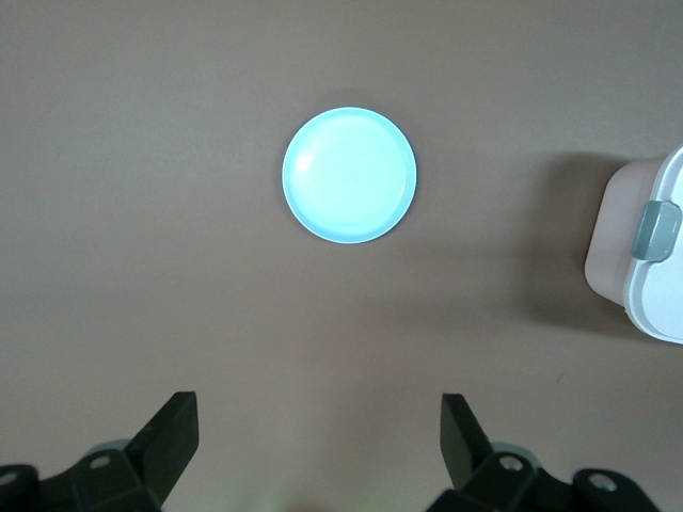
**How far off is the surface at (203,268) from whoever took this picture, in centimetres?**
61.0 centimetres

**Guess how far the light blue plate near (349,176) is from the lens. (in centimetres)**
58.3 centimetres

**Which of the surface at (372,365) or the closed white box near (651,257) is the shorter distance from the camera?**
The closed white box near (651,257)

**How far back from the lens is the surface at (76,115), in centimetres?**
57.5 centimetres

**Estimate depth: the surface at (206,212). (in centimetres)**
59.7 centimetres

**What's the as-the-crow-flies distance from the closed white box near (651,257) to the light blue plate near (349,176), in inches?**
14.7 inches

